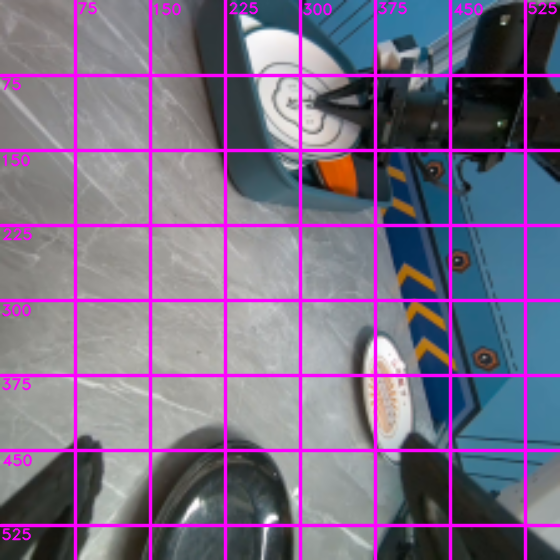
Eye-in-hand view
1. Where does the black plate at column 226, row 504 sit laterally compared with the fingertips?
Left by 17 mm.
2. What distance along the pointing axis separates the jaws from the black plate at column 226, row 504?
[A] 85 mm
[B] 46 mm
A
